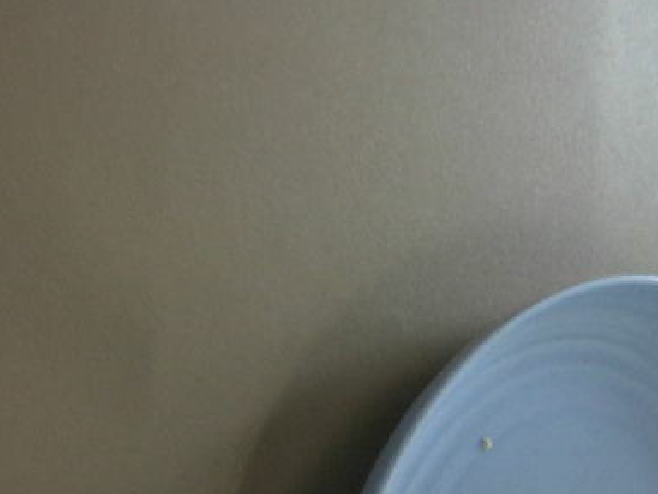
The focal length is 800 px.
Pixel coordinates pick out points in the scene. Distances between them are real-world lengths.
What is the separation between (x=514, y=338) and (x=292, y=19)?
112 millimetres

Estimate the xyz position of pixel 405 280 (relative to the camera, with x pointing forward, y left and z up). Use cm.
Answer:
(24.7, -2.3, -1.0)

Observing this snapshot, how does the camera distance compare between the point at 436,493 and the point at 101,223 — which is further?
the point at 436,493

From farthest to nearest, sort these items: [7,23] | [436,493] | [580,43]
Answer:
[580,43] > [436,493] > [7,23]

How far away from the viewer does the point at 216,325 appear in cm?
21.4

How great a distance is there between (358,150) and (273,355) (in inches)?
2.59

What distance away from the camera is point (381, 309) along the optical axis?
242mm

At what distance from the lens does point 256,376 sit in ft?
0.722

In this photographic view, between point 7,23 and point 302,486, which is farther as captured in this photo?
point 302,486

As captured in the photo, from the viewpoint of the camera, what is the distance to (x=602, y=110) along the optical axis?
293mm

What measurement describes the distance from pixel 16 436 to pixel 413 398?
0.117 m

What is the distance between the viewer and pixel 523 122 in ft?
0.895

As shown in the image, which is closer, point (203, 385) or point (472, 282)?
point (203, 385)

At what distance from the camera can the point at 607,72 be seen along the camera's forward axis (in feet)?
0.965

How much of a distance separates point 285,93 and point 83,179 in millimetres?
64

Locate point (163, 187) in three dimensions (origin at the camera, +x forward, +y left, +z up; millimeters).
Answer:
(206, 43, 15)

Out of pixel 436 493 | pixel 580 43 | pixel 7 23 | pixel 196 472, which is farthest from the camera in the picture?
pixel 580 43

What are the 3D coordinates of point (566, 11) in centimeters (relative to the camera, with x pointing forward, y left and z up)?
(28.4, -8.2, 8.2)

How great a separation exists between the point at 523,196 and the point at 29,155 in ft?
0.529

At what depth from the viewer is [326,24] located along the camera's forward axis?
23.3cm

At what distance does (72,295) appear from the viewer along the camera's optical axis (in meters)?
0.193

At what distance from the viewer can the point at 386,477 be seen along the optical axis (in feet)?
0.687

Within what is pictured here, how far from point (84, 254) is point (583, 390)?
170 mm
